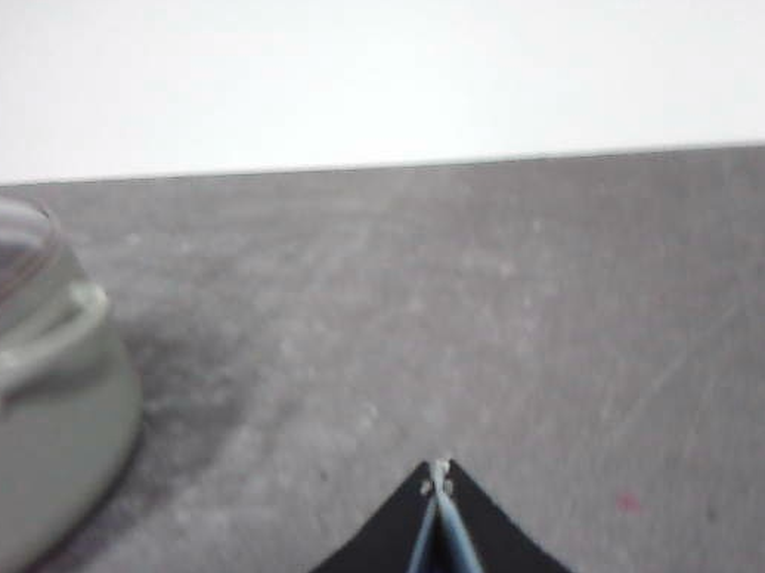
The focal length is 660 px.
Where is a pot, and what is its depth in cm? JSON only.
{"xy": [28, 426], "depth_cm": 29.3}
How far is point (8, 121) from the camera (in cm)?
88.8
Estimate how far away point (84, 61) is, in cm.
81.5
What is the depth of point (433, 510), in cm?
10.9
